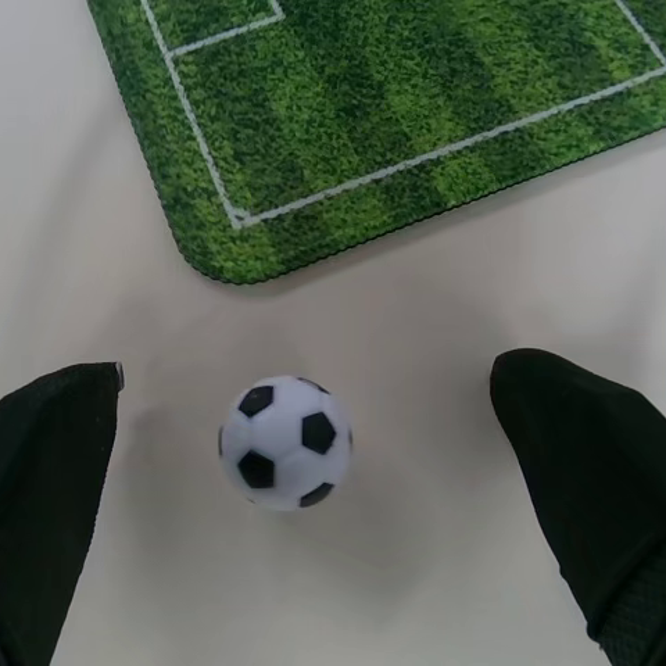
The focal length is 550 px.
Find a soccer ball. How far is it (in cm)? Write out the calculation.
Pixel: (285, 441)
Edge pixels: (241, 393), (332, 491)
Size in the image = sqrt((332 - 241)^2 + (491 - 393)^2) = 134 px
Physical size ≈ 2.3 cm
Depth = focal length * physical size / size in the image = 550 * 2.3 / 134 = 9.4 cm
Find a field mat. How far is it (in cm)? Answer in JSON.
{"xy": [407, 97], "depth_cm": 12.2}
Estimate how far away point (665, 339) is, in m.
0.110
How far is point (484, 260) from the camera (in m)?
0.114
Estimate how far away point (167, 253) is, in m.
0.121
